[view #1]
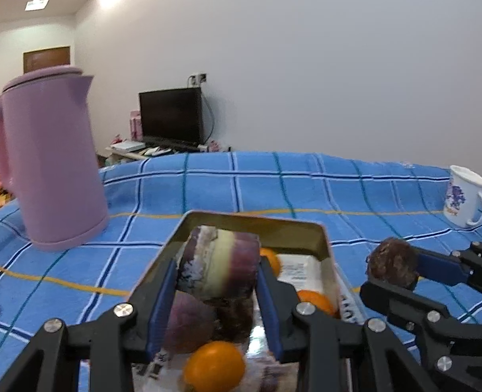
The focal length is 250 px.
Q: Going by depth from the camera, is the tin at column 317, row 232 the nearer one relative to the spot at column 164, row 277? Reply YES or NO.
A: NO.
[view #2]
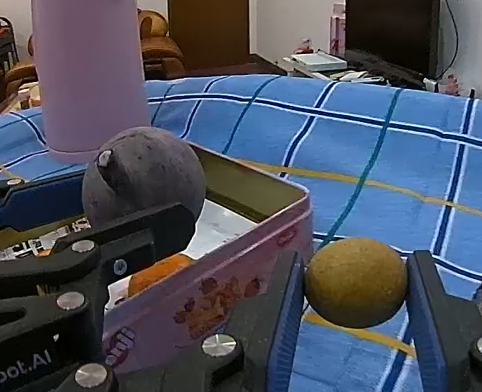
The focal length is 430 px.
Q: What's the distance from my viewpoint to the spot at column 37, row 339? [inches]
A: The camera is 3.4in from the spot at column 37, row 339.
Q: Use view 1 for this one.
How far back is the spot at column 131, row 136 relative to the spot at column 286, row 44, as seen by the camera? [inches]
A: Depth difference is 40.3in.
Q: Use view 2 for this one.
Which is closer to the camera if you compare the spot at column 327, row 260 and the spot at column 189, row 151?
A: Closer: the spot at column 327, row 260
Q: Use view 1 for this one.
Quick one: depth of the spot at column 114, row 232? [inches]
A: Roughly 11.5in.
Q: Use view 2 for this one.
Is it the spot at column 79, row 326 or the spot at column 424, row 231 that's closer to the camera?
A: Closer: the spot at column 79, row 326
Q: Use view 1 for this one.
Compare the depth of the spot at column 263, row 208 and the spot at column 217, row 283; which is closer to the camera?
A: Pretty sure it's the spot at column 217, row 283.
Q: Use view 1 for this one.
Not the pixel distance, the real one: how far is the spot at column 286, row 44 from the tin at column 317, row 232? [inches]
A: Just about 56.6in.
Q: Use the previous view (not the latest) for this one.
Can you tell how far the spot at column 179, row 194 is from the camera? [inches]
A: It's 14.2in away.
